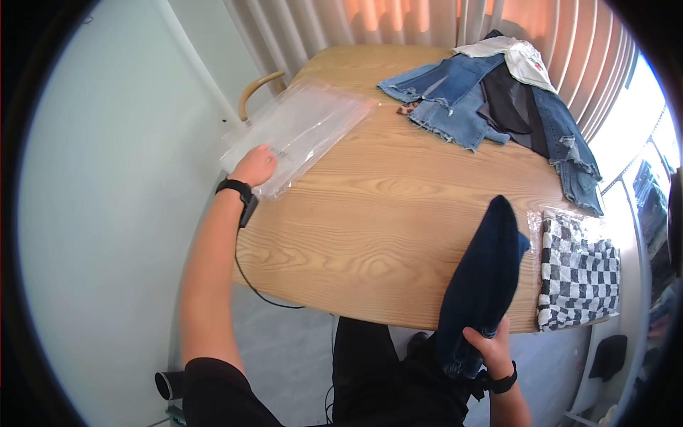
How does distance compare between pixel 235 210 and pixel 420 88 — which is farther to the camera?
pixel 420 88

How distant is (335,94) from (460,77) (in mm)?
438

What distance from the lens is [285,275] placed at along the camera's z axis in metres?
0.43

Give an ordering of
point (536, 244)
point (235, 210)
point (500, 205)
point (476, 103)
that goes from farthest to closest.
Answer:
point (476, 103) → point (536, 244) → point (235, 210) → point (500, 205)

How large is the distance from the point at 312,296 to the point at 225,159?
498 millimetres

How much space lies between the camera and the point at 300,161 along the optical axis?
0.51 m

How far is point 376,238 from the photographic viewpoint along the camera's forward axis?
0.43 meters

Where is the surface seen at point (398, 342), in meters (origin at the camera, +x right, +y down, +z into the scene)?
(0.220, 0.580, 0.926)

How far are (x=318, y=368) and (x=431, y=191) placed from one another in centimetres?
111.7

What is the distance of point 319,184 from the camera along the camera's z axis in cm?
48.8

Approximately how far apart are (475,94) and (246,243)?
784 millimetres

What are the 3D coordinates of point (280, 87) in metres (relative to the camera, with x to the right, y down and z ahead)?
(-0.421, -0.782, 1.055)

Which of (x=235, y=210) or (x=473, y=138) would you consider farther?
(x=473, y=138)

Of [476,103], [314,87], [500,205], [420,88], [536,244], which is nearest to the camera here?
[500,205]

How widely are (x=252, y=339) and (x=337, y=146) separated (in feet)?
3.92

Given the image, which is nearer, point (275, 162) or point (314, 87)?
point (275, 162)

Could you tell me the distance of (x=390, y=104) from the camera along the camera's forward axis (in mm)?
590

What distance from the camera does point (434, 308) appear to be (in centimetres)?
35.2

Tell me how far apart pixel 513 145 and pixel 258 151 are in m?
0.65

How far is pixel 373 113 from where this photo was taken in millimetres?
575

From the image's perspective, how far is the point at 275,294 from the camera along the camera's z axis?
41.5 cm

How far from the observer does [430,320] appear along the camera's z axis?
34.6 centimetres

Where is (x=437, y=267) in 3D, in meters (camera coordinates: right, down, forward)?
(0.157, 0.085, 0.378)
